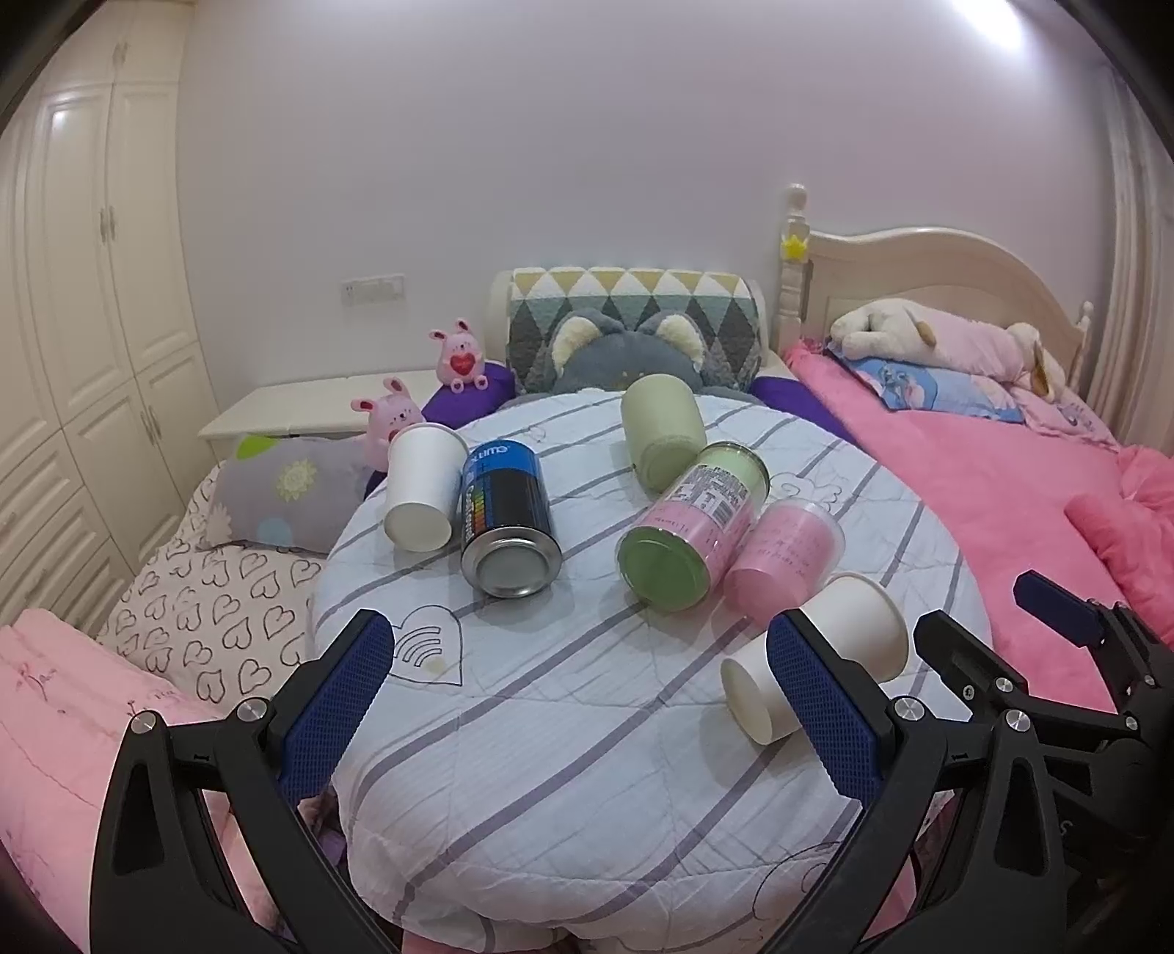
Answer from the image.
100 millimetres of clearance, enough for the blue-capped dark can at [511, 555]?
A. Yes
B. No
A
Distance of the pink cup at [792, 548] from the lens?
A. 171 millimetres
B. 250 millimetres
B
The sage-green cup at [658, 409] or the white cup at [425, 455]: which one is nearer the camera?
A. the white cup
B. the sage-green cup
A
